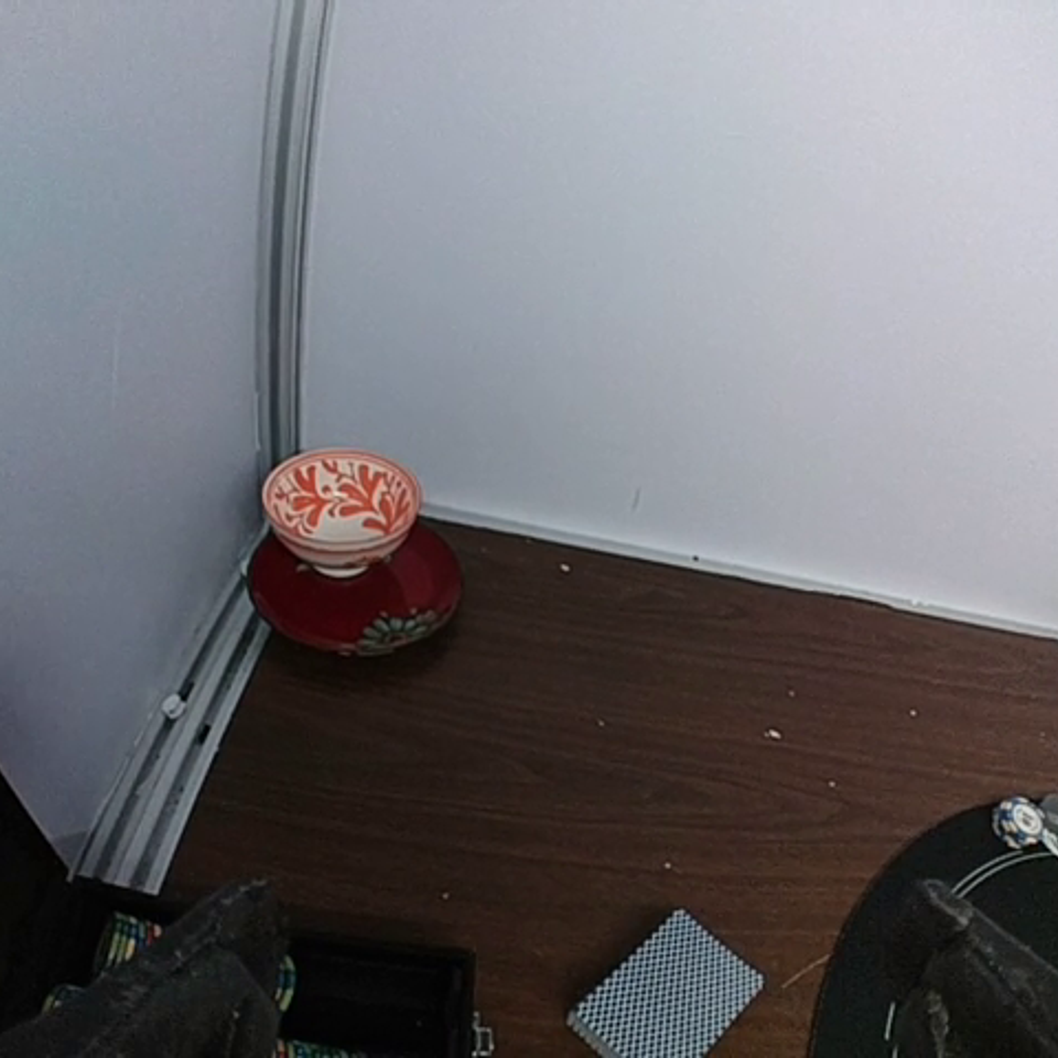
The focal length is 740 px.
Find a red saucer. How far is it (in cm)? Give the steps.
Location: (373, 611)
Endpoints: (255, 599), (461, 583)
Size in pixels = √((461 − 255)² + (599 − 583)²) = 207 px
Actual size ≈ 14.9 cm
Distance = focal length × actual size ÷ size in pixels = 740 × 14.9 ÷ 207 = 53.3 cm
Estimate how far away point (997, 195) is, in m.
0.459
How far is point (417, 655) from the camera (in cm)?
49.5
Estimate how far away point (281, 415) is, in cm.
58.0
